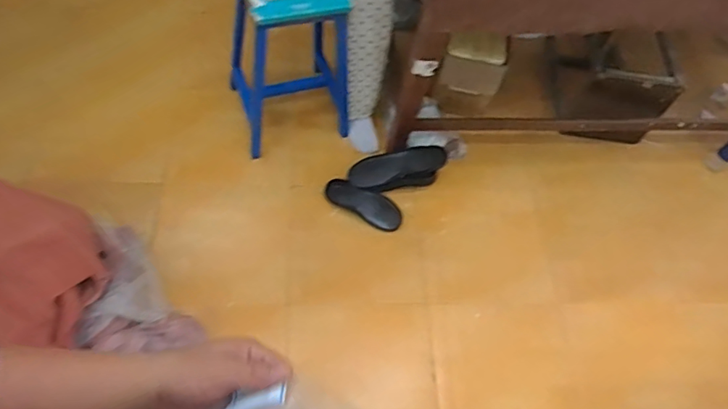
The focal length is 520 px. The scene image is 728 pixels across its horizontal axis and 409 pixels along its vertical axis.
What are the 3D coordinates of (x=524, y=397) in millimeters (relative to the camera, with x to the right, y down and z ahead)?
(416, 499, 1353)

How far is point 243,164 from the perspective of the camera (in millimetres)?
1598

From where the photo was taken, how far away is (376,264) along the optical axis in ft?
4.961

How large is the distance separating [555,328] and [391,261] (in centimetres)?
48.8

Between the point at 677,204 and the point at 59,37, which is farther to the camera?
the point at 677,204

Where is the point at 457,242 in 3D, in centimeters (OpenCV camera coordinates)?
(28.3, 11.5, 157.6)

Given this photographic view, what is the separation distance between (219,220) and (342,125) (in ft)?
1.631

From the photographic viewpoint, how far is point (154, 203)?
1496 mm

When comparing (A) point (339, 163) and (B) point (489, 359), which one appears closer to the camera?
(B) point (489, 359)

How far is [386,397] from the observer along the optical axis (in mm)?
1328

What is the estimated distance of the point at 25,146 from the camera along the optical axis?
141.6 centimetres

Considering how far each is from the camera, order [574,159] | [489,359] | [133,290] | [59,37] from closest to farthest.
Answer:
[133,290], [489,359], [59,37], [574,159]

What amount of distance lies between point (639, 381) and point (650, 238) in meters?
0.503

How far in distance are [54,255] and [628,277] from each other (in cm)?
156.8

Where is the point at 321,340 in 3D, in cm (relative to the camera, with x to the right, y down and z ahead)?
(-11.3, 36.2, 139.0)

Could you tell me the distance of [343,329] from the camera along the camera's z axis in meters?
1.409

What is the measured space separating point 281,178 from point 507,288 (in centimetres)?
74.8

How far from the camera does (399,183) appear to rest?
162.2cm

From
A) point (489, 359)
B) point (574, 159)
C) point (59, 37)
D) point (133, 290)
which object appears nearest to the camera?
point (133, 290)

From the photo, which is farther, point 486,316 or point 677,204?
point 677,204

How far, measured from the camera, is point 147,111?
154.7 cm

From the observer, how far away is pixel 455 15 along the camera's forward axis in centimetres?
121.2

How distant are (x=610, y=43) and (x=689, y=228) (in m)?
0.765
